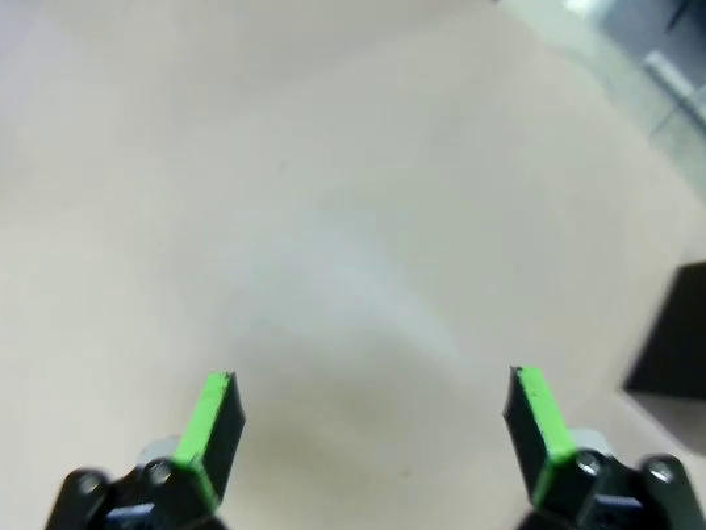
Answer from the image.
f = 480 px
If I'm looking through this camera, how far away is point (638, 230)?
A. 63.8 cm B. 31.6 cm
B
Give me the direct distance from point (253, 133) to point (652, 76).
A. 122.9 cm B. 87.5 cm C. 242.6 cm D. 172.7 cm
D
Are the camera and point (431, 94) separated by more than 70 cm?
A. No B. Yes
A
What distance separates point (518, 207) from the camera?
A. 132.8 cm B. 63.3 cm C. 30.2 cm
C
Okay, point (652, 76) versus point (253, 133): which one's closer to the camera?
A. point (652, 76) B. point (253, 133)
B
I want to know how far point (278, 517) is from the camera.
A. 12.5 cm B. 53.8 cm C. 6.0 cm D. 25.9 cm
D
